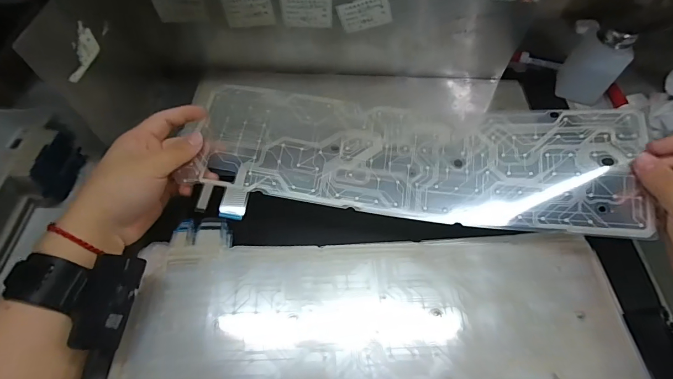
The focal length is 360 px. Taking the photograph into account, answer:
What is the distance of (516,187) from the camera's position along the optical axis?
339mm

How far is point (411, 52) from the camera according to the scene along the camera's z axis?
47.5 cm

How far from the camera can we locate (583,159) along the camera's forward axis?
1.074ft

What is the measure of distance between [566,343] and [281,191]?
284 mm

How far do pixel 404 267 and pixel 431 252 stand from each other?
33 mm

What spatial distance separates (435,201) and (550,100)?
29.6cm

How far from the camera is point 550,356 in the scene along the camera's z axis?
0.300 meters

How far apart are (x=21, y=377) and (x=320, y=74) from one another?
0.442 m

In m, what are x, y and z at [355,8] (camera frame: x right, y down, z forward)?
(0.022, -0.212, 0.421)

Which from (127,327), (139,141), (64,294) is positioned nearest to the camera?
(64,294)

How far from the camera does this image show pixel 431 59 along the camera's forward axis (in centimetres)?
48.7

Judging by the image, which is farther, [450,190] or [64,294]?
[450,190]

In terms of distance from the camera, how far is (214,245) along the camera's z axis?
0.349m

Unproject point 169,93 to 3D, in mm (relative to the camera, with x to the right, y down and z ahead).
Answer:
(-235, -135, 506)

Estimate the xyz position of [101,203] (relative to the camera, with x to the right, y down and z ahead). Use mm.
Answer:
(-199, 12, 304)

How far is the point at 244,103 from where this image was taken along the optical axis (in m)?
0.380

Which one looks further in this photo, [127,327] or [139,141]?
[139,141]

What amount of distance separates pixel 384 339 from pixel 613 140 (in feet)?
0.900

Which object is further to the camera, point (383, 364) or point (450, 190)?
point (450, 190)

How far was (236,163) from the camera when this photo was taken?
348mm

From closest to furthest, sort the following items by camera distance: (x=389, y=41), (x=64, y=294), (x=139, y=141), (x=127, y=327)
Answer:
(x=64, y=294) → (x=127, y=327) → (x=139, y=141) → (x=389, y=41)

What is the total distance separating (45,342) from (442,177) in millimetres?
358

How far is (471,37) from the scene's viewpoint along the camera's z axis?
0.456 meters
